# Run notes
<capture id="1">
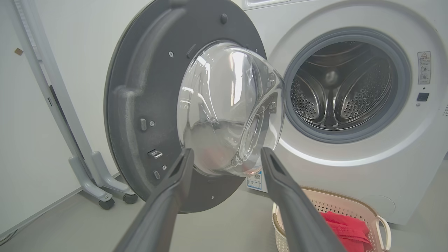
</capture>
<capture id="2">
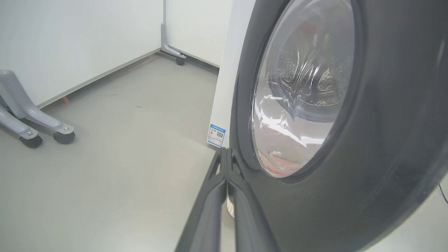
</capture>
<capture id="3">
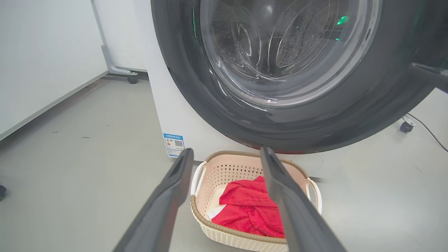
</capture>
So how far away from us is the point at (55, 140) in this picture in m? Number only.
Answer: 0.555
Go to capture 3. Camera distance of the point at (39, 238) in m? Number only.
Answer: 0.358
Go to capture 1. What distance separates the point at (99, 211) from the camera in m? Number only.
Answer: 0.616
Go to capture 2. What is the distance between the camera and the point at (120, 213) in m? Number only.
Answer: 0.463
